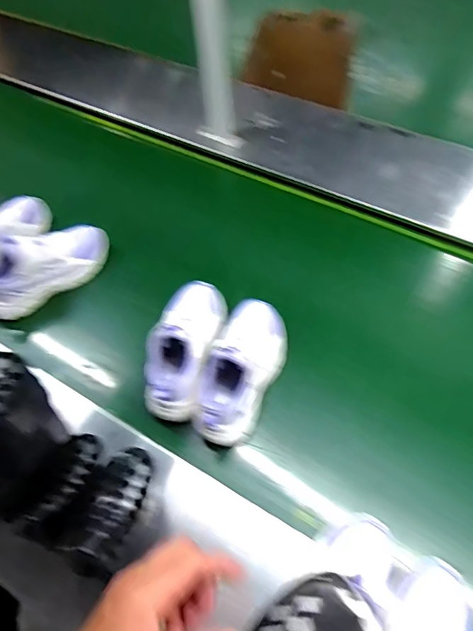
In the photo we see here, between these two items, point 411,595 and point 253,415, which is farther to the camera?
point 253,415

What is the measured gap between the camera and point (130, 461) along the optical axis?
0.51 meters

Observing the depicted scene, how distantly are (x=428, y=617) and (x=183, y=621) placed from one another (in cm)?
30.7

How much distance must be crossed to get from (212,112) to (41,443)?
0.70m

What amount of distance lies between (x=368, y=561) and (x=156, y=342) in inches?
15.15

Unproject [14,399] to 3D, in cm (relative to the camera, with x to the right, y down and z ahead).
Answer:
(-23.6, 8.9, 48.9)

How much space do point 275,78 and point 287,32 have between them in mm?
151

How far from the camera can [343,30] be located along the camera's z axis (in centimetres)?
171.6

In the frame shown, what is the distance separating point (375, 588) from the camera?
516 mm

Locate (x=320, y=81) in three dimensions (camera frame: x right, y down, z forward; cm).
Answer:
(32.4, -90.0, 177.5)

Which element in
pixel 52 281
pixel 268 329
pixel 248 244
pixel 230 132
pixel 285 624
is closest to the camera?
pixel 285 624

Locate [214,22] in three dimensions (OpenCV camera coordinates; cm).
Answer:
(-3.8, -51.2, 80.4)

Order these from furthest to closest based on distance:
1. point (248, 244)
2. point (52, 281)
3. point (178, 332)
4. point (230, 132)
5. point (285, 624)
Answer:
1. point (248, 244)
2. point (230, 132)
3. point (52, 281)
4. point (178, 332)
5. point (285, 624)

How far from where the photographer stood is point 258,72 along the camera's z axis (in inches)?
67.39

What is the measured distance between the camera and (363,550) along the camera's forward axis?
0.53 meters

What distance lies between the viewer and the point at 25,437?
0.54m

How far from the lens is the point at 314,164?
3.389 feet

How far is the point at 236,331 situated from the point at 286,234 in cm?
50.6

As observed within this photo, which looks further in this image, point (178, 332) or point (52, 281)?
point (52, 281)

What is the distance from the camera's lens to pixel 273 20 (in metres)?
1.62

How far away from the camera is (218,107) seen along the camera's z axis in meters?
0.92

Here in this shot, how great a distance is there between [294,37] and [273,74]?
139 mm

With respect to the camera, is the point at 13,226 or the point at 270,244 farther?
the point at 270,244
